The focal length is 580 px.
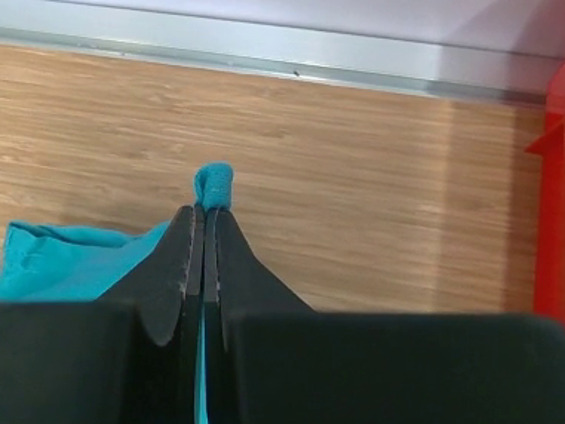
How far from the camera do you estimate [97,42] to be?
0.321 meters

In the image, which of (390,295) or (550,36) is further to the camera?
(550,36)

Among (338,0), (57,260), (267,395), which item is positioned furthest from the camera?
(338,0)

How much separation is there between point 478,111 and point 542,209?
0.055 metres

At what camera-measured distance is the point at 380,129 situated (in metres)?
0.293

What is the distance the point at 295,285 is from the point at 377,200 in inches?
2.22

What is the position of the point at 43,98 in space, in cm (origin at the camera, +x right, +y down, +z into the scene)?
(-12.9, -6.1, 29.8)

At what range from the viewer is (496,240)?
283mm

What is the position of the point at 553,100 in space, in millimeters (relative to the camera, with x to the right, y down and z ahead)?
(127, -53, 283)

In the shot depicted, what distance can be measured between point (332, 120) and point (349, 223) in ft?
0.172

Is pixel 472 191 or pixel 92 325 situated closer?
pixel 92 325

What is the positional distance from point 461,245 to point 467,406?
0.259 m

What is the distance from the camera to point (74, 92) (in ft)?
0.980

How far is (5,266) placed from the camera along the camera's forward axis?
0.898 ft

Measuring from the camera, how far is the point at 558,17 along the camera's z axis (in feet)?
0.932

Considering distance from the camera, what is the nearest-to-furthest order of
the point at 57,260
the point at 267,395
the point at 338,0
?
the point at 267,395 → the point at 57,260 → the point at 338,0

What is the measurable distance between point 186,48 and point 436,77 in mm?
139

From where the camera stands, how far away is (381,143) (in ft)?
0.958

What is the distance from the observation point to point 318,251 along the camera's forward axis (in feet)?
0.924

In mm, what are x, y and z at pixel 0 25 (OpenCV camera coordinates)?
(-169, -112, 324)

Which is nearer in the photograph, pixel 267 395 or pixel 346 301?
pixel 267 395

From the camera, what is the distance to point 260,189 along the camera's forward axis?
28.8 centimetres

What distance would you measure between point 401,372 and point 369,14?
0.960ft
